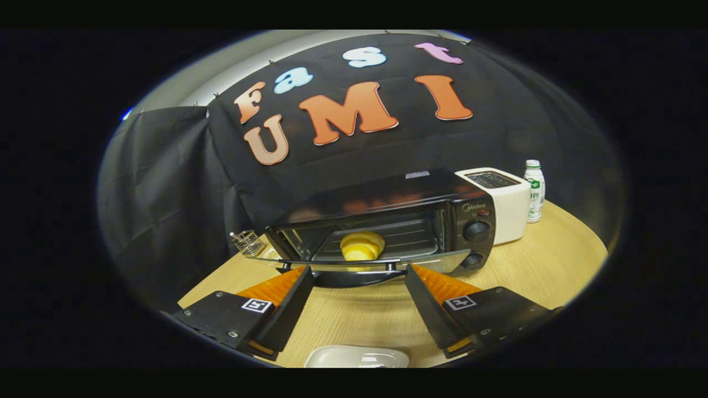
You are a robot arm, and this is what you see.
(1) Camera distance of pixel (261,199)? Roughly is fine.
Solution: roughly 964 mm
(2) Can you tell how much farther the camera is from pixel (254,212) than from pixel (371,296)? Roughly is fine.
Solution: roughly 710 mm
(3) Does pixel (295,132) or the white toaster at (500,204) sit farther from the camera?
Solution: pixel (295,132)
